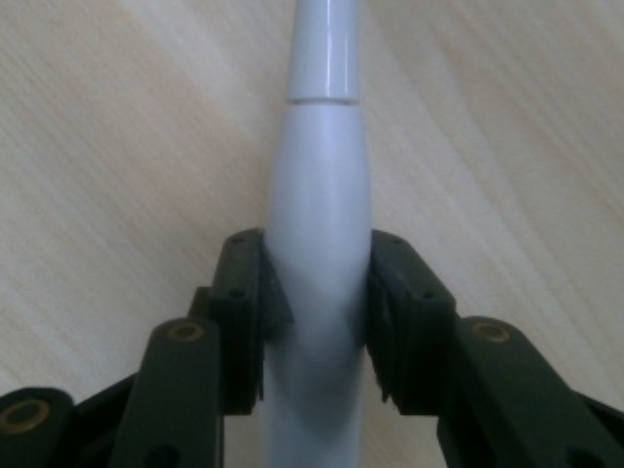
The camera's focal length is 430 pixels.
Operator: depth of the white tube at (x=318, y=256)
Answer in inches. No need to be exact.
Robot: 3 in
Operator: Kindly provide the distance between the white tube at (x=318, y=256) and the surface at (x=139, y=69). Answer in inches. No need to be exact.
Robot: 3 in
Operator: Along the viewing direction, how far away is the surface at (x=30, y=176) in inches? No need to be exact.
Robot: 5 in
